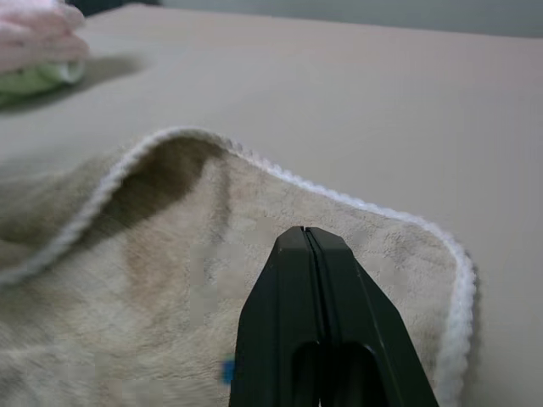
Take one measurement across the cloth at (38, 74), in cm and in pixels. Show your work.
Actual span ~ 2.7 cm
Edges: (36, 65), (43, 90)
Span in pixels = sqrt((43 - 36)**2 + (90 - 65)**2) = 26 px
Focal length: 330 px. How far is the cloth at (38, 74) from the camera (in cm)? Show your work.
Distance from the camera = focal length * actual span / span in pixels = 330 * 2.7 / 26 = 34.3 cm
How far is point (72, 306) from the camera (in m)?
0.169
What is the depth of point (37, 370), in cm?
14.6
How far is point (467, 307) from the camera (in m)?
0.156
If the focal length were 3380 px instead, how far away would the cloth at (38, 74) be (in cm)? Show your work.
Distance from the camera = focal length * actual span / span in pixels = 3380 * 2.7 / 26 = 351.0 cm
